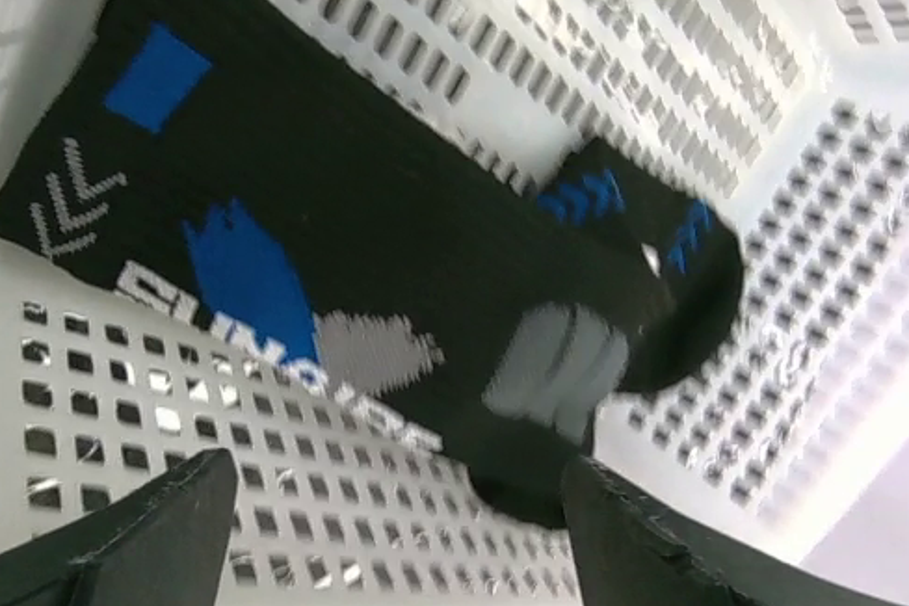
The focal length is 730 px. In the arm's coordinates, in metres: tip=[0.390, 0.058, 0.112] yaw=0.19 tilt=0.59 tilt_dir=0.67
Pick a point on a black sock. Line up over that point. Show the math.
Black sock: pixel (368, 248)
Going straight down, the gripper lands at: (283, 343)
Offset right in the picture ≈ 0.026 m
Offset up in the picture ≈ 0.020 m
Picture right, in the arm's axes = (cos(yaw), sin(yaw)) = (cos(0.19), sin(0.19)) = (0.982, 0.189)
Picture up, in the arm's axes = (-sin(yaw), cos(yaw)) = (-0.189, 0.982)
Move = offset right × picture right + offset up × picture up = 0.026 × (0.982, 0.189) + 0.020 × (-0.189, 0.982) = (0.022, 0.025) m
Target = tip + move = (0.390, 0.058) + (0.022, 0.025) = (0.412, 0.083) m
Length of the move = √(0.022² + 0.025²) = 0.033 m
Lined up already (within 0.02 m)? 0.033 ≥ 0.02, so no
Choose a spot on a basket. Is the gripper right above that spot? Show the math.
Basket: pixel (701, 43)
Going straight down, the gripper lands at: (283, 343)
Offset right in the picture ≈ 0.187 m
Offset up in the picture ≈ 0.054 m
Picture right, in the arm's axes = (cos(yaw), sin(yaw)) = (cos(0.19), sin(0.19)) = (0.982, 0.189)
Picture up, in the arm's axes = (-sin(yaw), cos(yaw)) = (-0.189, 0.982)
Move = offset right × picture right + offset up × picture up = 0.187 × (0.982, 0.189) + 0.054 × (-0.189, 0.982) = (0.173, 0.088) m
Target = tip + move = (0.390, 0.058) + (0.173, 0.088) = (0.563, 0.146) m
Length of the move = √(0.173² + 0.088²) = 0.194 m
Lined up (within 0.02 m)? 0.194 ≥ 0.02, so no
